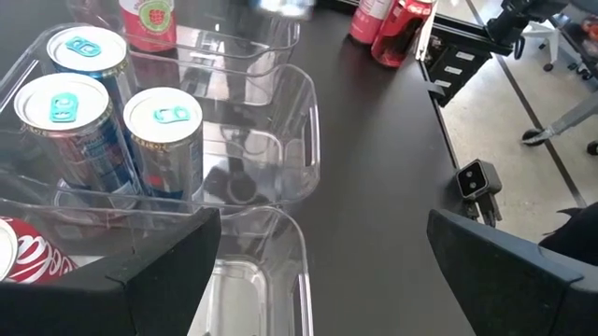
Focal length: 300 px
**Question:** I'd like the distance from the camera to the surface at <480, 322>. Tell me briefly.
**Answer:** The surface at <480, 322> appears at a camera distance of 0.083 meters.

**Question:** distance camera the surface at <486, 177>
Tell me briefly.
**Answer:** Along the camera's viewing axis, the surface at <486, 177> is 0.398 meters out.

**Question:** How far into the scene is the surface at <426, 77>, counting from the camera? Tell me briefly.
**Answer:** In camera coordinates, the surface at <426, 77> has a depth of 0.579 meters.

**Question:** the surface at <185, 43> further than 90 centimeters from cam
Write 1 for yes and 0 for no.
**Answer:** 0

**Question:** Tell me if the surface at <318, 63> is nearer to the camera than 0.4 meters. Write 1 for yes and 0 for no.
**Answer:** 0

